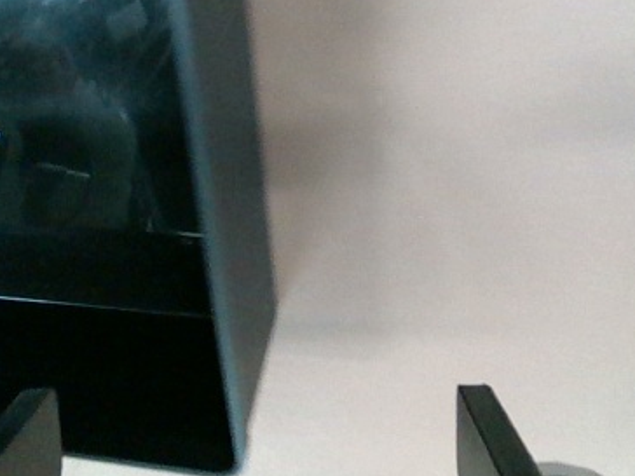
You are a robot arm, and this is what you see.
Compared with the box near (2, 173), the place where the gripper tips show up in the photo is lower.
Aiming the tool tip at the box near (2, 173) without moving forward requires 6.0 inches left and 0.9 inches up.
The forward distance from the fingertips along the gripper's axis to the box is 8.4 inches.
